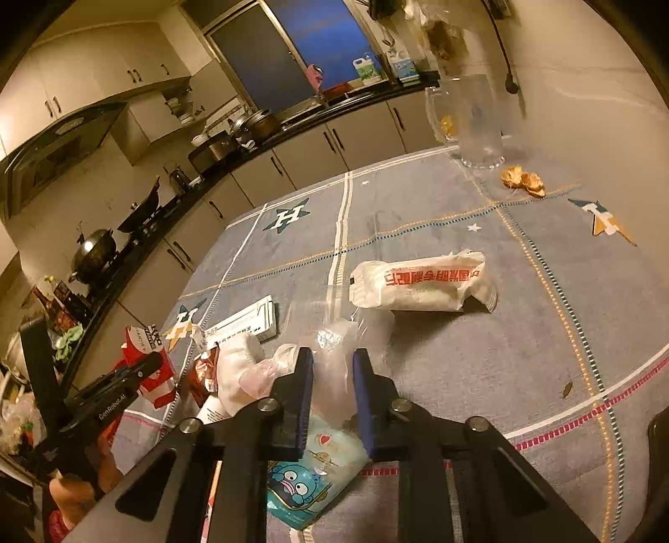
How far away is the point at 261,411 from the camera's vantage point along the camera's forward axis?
70 mm

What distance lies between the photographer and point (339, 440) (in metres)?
0.135

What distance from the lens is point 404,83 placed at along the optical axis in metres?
1.253

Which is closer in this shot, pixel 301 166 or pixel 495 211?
pixel 495 211

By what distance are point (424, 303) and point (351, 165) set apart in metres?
1.428

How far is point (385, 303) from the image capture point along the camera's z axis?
165 millimetres

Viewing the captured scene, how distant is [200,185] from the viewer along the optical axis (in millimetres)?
1421

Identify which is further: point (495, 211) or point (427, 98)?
point (427, 98)

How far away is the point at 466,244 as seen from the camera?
0.232 meters

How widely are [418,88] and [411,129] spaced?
0.254 metres

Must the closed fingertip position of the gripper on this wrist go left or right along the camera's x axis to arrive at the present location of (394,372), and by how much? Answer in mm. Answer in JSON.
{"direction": "right", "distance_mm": 47}

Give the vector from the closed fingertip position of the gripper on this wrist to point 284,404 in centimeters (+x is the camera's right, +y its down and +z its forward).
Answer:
(-1.6, 0.1, -5.3)

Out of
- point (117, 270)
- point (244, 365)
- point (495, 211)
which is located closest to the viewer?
point (244, 365)

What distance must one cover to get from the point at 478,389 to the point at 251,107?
2277 millimetres

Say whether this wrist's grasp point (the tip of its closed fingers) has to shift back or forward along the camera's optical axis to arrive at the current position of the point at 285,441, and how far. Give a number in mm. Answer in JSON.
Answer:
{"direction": "back", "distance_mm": 67}

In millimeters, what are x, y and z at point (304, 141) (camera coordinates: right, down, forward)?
(-149, -860, 1322)

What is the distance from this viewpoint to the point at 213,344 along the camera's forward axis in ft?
0.893

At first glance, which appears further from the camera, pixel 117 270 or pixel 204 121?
pixel 204 121

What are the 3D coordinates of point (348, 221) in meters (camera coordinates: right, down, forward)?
(0.027, -0.097, 0.361)

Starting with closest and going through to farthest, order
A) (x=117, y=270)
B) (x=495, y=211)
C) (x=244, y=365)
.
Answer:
(x=244, y=365) → (x=495, y=211) → (x=117, y=270)

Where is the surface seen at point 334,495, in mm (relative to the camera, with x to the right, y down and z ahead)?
(3, 128, 121)

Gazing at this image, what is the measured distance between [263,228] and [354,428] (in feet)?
1.405

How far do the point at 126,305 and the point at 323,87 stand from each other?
1.822 m

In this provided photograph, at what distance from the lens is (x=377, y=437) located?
0.063 meters

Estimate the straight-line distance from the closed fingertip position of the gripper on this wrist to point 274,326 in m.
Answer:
0.144

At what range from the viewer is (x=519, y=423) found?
0.110 metres

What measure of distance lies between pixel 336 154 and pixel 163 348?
1424 millimetres
